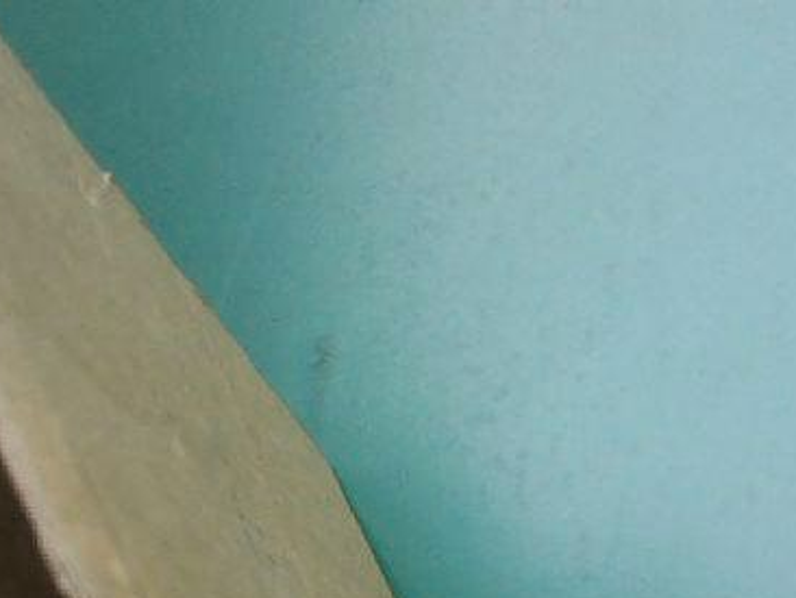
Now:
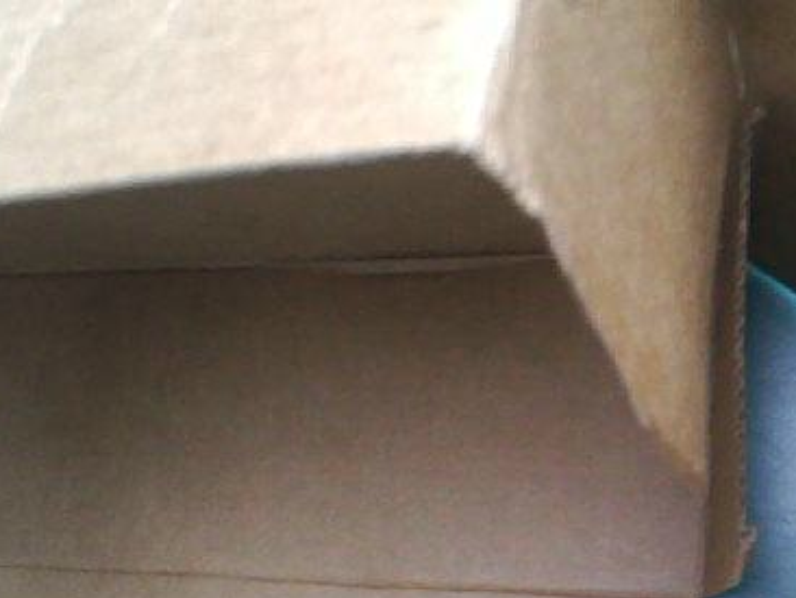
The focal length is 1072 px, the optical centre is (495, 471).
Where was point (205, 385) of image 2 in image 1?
out of view
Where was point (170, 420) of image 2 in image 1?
out of view
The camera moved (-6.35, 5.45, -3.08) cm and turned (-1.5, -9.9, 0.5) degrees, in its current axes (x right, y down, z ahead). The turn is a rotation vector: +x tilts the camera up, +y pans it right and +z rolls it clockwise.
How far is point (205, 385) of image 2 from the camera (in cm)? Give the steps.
Same point in image 1: out of view, so can't triangulate
Depth by eye ≈ 35.1 cm
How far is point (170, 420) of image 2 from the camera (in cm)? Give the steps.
Same point in image 1: out of view, so can't triangulate
Depth by eye ≈ 35.3 cm
